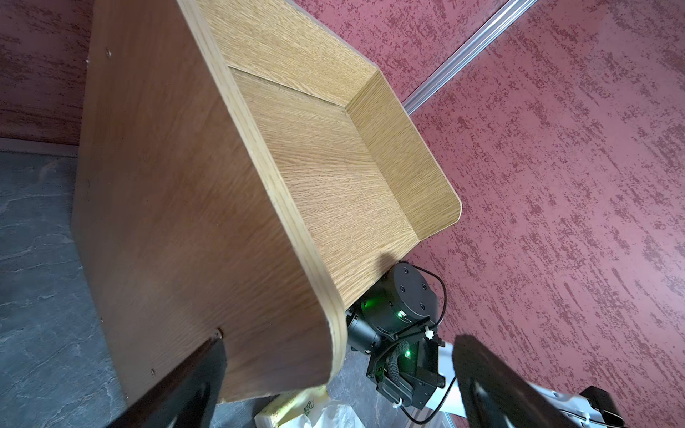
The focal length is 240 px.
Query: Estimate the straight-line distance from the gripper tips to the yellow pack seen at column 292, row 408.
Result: 396 millimeters.
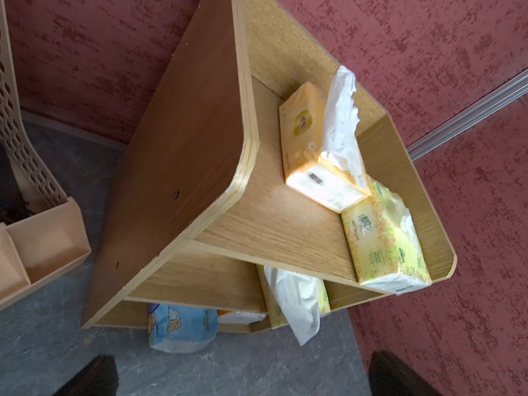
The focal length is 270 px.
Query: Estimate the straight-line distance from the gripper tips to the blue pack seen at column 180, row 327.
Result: 365 millimeters.
